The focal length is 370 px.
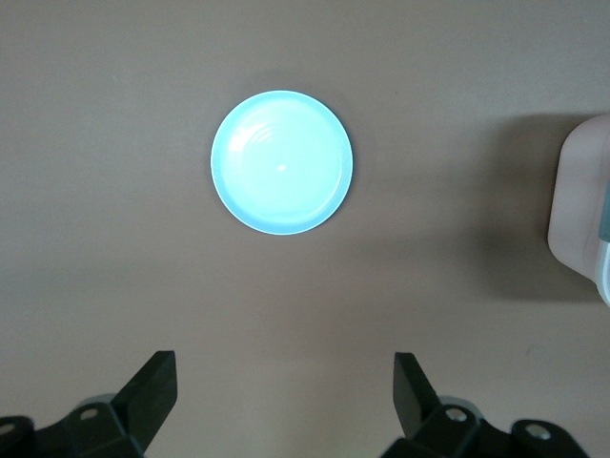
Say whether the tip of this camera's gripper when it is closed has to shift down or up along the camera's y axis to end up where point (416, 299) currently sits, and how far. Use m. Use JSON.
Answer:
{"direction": "down", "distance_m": 0.033}

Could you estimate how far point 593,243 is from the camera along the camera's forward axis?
39.1 cm

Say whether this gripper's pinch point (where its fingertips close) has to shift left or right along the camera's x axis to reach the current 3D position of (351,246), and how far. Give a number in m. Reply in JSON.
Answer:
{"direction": "right", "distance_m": 0.071}

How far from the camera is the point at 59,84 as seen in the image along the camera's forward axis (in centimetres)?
48.5

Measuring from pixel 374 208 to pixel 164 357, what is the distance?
0.400m

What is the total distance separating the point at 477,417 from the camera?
104mm

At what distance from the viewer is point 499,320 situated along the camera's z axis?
0.535 meters

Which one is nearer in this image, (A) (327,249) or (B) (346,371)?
(A) (327,249)

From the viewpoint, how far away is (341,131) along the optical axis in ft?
1.543

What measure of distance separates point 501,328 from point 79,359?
647 mm

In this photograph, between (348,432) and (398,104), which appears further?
(348,432)

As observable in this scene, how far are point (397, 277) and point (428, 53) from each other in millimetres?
296

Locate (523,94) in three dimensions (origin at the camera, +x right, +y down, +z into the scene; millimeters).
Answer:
(275, -176, 467)

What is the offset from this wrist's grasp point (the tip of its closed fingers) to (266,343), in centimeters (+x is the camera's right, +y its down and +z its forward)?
(-5.3, 10.5, 39.4)

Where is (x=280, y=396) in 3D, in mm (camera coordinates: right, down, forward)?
(-43, 256, 577)

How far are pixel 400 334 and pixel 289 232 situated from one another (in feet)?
0.743

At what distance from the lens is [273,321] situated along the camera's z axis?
1.801 feet

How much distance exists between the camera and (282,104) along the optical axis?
0.471 metres

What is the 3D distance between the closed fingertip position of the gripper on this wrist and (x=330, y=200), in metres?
0.350

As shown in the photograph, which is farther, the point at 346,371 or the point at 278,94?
the point at 346,371

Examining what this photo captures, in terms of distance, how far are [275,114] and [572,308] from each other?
19.65 inches

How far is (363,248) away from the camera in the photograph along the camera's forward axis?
519 millimetres

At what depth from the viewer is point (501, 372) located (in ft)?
1.817

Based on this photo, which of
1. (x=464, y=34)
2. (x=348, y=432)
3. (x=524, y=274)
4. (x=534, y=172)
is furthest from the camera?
(x=348, y=432)

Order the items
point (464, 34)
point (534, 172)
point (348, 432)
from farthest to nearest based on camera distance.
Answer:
point (348, 432) → point (534, 172) → point (464, 34)

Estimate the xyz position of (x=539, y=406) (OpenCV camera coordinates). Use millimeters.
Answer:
(358, 268, 565)

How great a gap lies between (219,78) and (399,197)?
0.934ft
